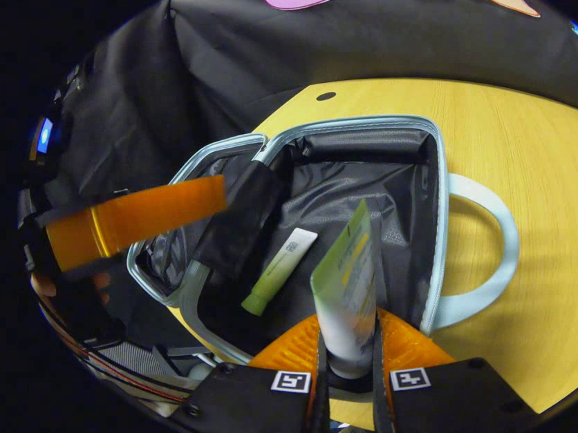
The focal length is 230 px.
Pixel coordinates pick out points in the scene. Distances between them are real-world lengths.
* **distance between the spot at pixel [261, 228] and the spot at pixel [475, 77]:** 63.1 centimetres
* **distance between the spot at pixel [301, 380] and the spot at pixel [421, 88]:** 60.1 centimetres
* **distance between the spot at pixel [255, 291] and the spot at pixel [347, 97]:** 50.9 centimetres
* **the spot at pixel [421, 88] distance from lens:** 37.2 centimetres
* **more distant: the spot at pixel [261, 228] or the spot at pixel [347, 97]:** The spot at pixel [347, 97]
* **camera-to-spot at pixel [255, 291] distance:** 24.0 centimetres
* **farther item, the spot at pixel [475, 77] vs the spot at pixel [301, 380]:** The spot at pixel [475, 77]
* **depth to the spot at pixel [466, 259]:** 16.0 centimetres
